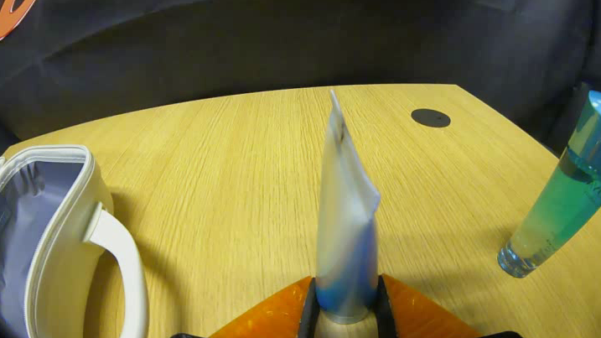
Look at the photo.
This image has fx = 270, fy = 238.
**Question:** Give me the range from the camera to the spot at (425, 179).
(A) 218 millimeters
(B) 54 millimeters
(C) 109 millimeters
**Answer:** (A)

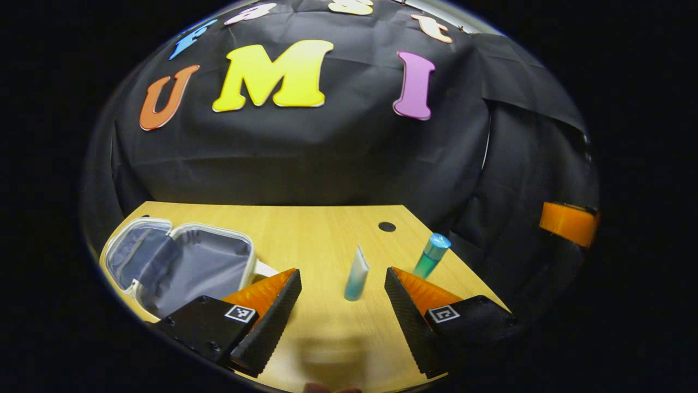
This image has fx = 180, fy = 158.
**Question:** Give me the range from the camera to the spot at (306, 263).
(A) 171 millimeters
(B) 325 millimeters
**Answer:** (B)

